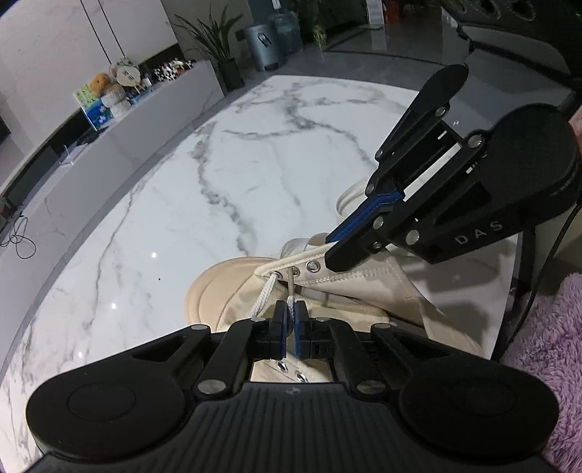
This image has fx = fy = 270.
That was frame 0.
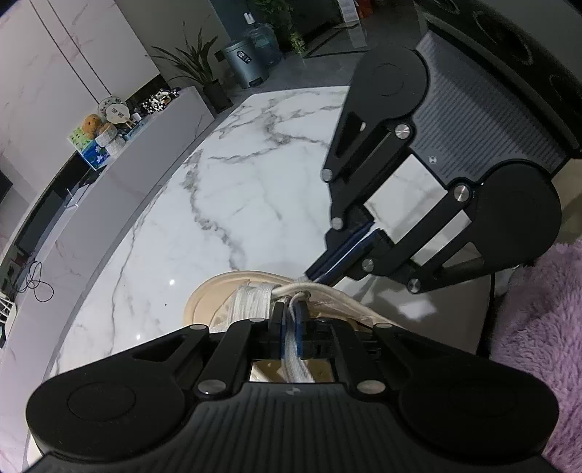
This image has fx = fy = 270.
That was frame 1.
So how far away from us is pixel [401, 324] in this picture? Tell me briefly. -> I'd say 22.3 cm.
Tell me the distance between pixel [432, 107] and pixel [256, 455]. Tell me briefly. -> roughly 13.3 cm
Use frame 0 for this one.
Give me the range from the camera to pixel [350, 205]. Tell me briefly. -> Estimated at 30.7 cm.
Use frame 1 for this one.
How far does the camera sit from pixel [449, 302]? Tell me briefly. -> Close to 21.7 cm.
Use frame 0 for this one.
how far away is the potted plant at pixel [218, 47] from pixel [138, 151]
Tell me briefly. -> My estimate is 90.4 cm.
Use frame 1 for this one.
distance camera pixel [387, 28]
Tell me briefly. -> Roughly 202.5 cm from the viewpoint.
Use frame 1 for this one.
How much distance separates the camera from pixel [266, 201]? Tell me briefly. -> Approximately 38.0 cm.
